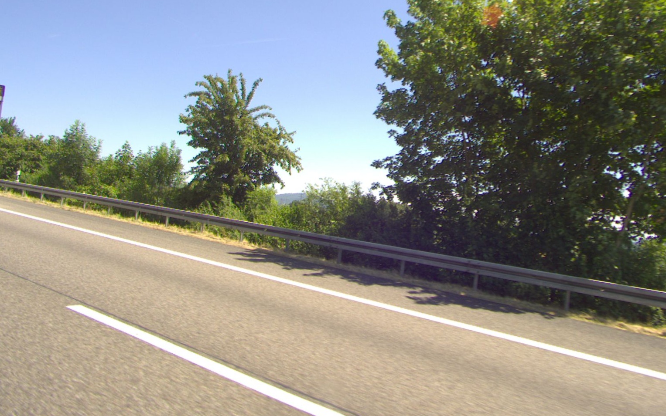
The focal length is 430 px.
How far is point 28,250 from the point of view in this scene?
28.5 ft

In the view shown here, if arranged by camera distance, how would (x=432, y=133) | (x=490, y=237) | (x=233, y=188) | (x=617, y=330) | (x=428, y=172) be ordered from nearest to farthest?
(x=617, y=330), (x=490, y=237), (x=428, y=172), (x=432, y=133), (x=233, y=188)

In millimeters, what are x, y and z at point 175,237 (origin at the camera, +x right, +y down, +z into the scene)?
(-4961, 911, 14106)

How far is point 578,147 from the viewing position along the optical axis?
10376 mm

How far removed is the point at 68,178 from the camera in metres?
25.8

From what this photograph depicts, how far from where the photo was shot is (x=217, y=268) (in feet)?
29.8

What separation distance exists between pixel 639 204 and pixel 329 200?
402 inches

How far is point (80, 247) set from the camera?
9.81 meters

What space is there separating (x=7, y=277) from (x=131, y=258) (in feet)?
9.32

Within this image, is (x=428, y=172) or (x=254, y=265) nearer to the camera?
(x=254, y=265)

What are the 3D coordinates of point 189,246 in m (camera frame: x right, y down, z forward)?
(-3.96, 1.03, 12.38)

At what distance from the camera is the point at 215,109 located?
1986 centimetres

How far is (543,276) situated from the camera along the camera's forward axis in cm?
891

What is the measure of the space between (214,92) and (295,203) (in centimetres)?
672

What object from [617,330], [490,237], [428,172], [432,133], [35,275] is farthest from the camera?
[432,133]

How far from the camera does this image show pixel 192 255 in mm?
10544

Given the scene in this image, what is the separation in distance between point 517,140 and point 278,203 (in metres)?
11.1

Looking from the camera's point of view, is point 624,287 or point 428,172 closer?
point 624,287

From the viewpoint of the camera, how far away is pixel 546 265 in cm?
1139

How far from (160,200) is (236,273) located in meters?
15.0

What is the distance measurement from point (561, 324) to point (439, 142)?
7.52 m

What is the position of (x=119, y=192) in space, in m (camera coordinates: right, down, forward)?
(-9.86, -0.71, 20.91)
